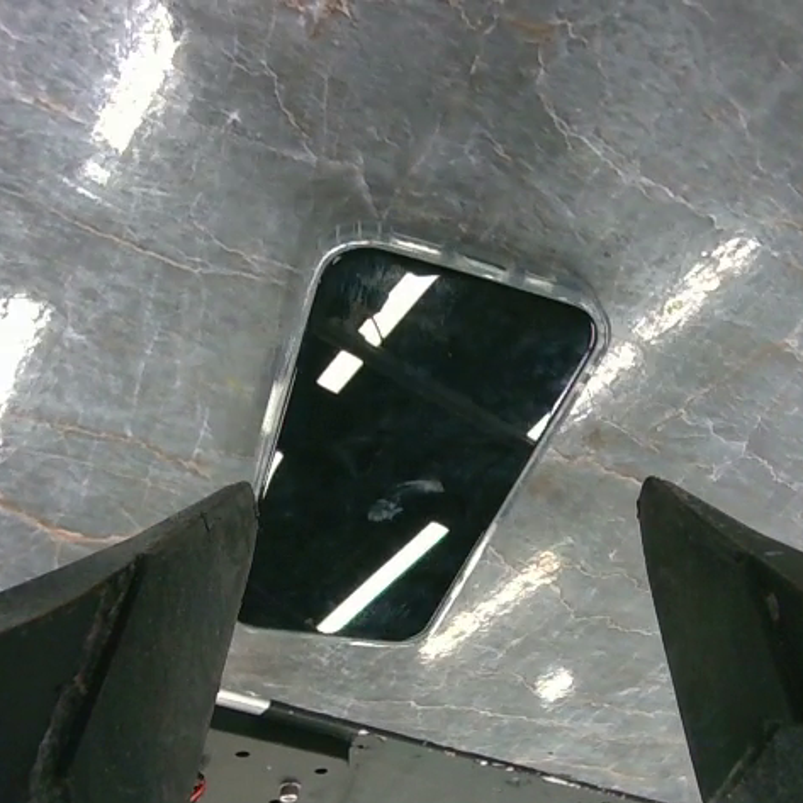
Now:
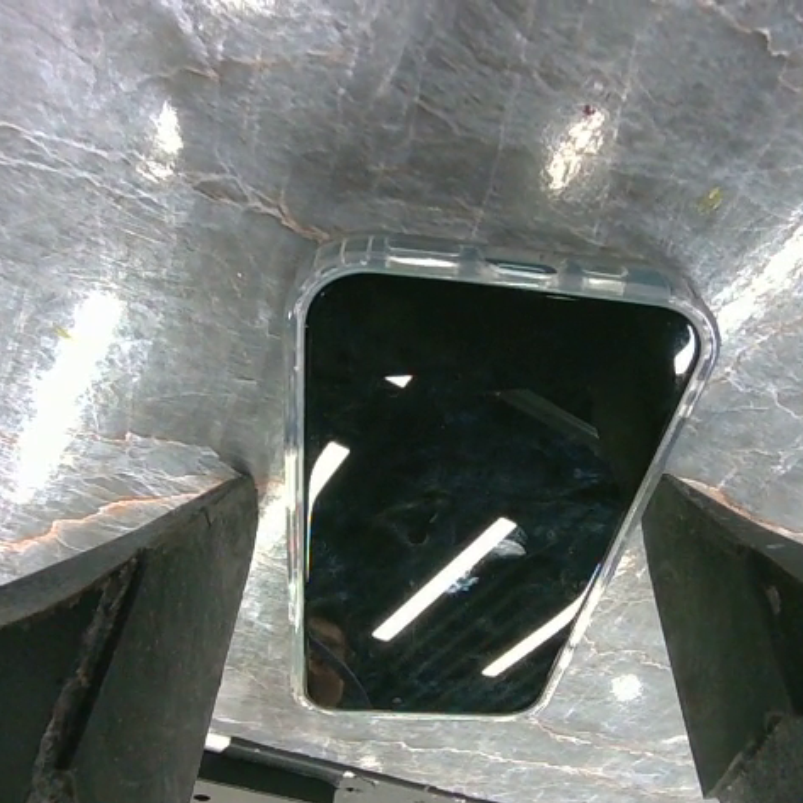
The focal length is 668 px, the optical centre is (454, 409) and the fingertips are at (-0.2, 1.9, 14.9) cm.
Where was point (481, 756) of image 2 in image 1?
[473, 711]
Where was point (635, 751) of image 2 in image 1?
[595, 702]
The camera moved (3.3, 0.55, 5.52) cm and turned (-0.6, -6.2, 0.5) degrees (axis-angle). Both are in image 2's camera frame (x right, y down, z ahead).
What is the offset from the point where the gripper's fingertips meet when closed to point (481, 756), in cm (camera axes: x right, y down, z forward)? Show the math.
Same point in image 1: (473, 711)
Lens distortion: small
Without the rotation = (473, 711) rotated by (0.6, 6.2, -0.5) degrees = (548, 705)
Shift in x = 548 - 481 = 67 px
Pixels from centre = 548 - 454 = 94 px
Depth = (focal length · move right - pixels from centre · move ahead) / shift = (668 · 3.3 - 94 · 5.52) / 67 = (2204.4 - 518.88) / 67 = 1685.52 / 67 = 25.2 cm
Right of the camera ≈ 1.0 cm
Down from the camera ≈ 13.3 cm
Offset = (right, down, depth) - fingertips = (1.0, 13.3, 25.2) - (-0.2, 1.9, 14.9) = (1.2, 11.4, 10.3) cm
If I closed now, would that point be between the fingertips? no
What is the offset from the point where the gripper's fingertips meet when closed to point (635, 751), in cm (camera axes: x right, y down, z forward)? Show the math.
Same point in image 1: (595, 702)
Lens distortion: small
Without the rotation = (595, 702) rotated by (0.6, 6.2, -0.5) degrees = (674, 701)
Shift in y = 701 - 751 = -50 px
Pixels from centre = 701 - 409 = 292 px
Depth = (focal length · move down - pixels from centre · move ahead) / shift = (668 · 0.55 - 292 · 5.52) / (-50) = (367.4 - 1611.84) / (-50) = -1244.44 / (-50) = 24.9 cm
Right of the camera = (x - centre x) · depth / focal length = (635 - 454) · 24.9 / 668 = 6.7 cm
Down from the camera = (y - centre y) · depth / focal length = (751 - 409) · 24.9 / 668 = 12.7 cm
Offset = (right, down, depth) - fingertips = (6.7, 12.7, 24.9) - (-0.2, 1.9, 14.9) = (6.9, 10.8, 10.0) cm
If I closed now, would that point be between the fingertips? no
